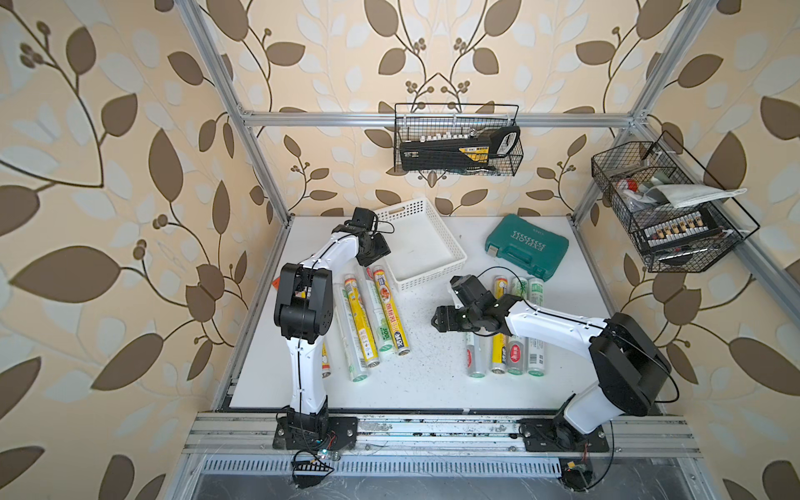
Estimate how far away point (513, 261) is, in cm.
106.9
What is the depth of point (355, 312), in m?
0.934
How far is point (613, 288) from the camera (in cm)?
108.0
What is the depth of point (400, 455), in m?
0.725
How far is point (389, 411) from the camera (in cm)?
80.6
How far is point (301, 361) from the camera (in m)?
0.595
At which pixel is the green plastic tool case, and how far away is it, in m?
(528, 247), 1.073 m
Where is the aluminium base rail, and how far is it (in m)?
(208, 436), 0.759 m
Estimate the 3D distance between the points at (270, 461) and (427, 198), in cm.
92.1
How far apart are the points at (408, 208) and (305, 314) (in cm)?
70.6
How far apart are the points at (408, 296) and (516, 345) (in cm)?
35.6
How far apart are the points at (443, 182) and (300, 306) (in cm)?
73.7
